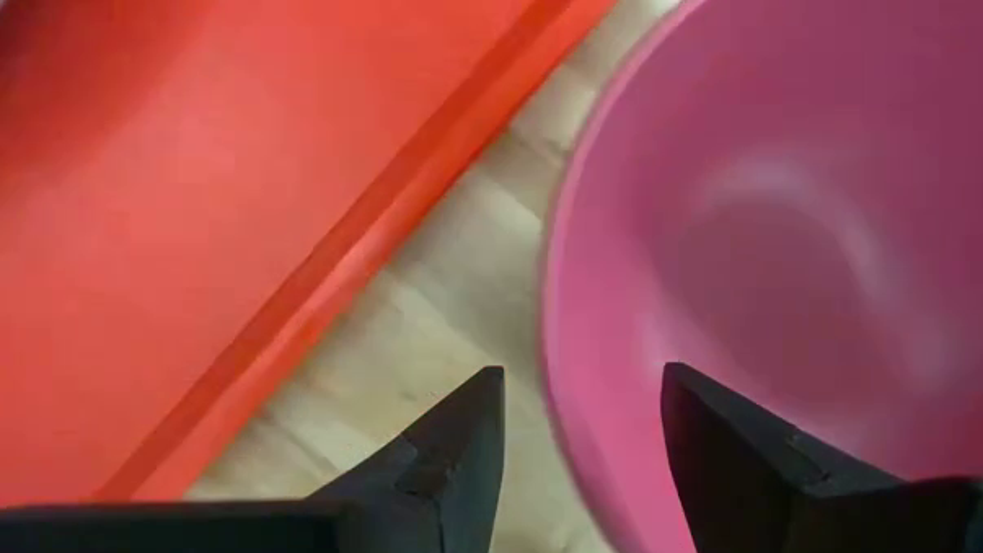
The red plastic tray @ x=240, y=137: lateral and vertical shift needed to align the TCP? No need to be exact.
left by 10cm; up by 4cm
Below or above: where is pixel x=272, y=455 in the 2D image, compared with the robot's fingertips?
below
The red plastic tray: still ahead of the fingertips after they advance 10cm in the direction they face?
no
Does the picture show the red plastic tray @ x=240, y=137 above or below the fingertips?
above
